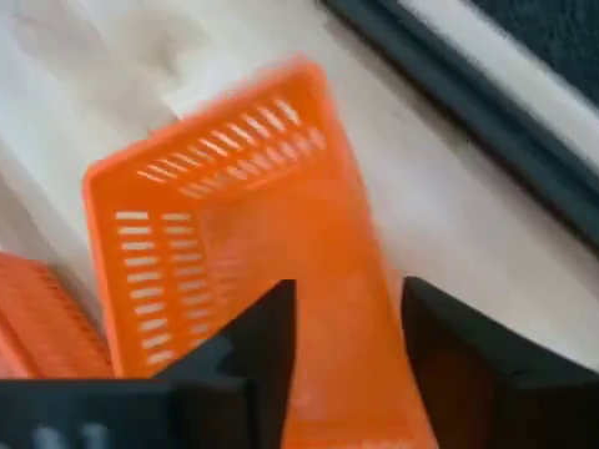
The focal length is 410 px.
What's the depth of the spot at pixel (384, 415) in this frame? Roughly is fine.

7 inches.

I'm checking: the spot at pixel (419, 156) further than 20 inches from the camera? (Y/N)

N.

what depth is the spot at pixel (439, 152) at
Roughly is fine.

7 inches.

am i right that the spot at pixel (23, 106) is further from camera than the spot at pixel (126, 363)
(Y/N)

Y.

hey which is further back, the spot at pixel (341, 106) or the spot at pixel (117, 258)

The spot at pixel (341, 106).

